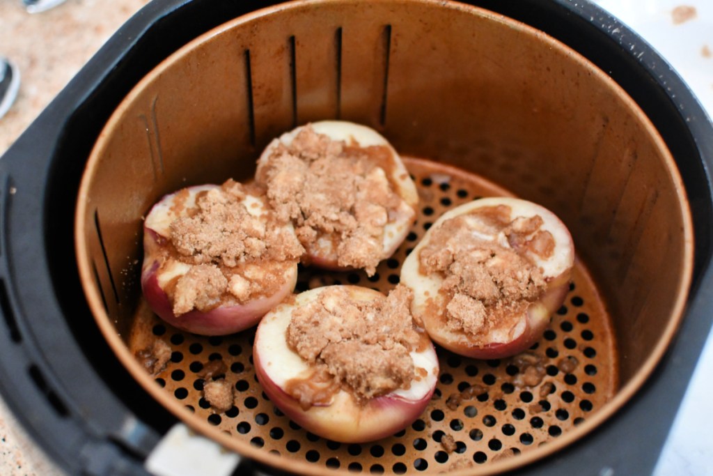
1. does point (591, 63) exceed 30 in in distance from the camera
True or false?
False
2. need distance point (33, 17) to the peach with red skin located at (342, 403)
10.6 in
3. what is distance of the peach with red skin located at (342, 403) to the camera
16.6 in
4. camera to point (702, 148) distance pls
16.9 in
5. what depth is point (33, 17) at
21.8 in
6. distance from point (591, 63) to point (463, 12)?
2.3 in
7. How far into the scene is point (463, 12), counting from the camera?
19.0 in
